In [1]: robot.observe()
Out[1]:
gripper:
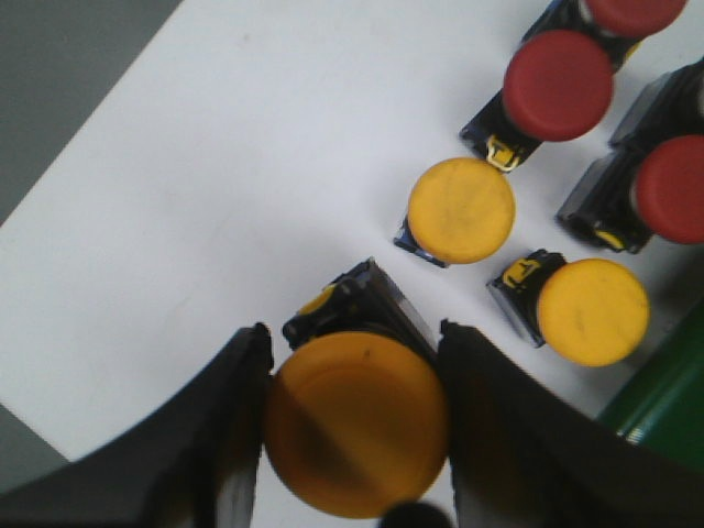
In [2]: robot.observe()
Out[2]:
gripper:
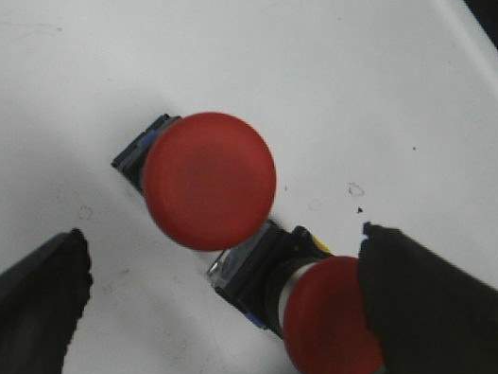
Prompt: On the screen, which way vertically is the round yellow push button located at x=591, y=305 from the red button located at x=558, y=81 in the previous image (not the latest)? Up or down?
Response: Down.

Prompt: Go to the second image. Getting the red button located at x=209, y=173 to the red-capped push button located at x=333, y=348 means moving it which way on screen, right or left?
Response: Right.

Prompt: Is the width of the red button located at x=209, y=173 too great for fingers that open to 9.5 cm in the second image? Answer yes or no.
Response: No.

